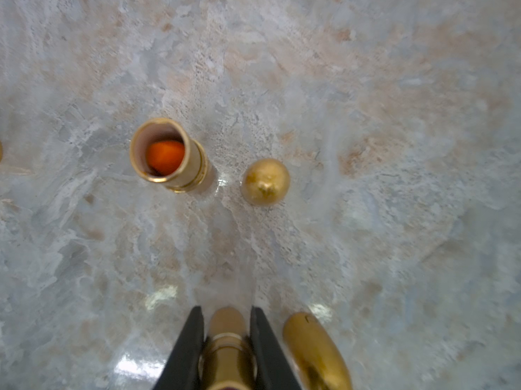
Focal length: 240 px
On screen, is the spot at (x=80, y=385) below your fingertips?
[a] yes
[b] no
a
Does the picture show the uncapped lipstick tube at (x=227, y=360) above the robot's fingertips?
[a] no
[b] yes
a
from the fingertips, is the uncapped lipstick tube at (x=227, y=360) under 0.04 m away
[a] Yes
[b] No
a
